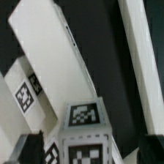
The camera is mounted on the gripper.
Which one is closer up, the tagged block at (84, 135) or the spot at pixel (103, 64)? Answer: The tagged block at (84, 135).
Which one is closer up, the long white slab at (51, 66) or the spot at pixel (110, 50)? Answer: The long white slab at (51, 66).
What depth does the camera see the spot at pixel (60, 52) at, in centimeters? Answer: 9.2 cm.
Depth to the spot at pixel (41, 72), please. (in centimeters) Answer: 9.4 cm.
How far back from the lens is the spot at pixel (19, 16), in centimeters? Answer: 8.8 cm.
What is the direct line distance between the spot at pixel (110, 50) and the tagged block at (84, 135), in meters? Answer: 0.145 m.
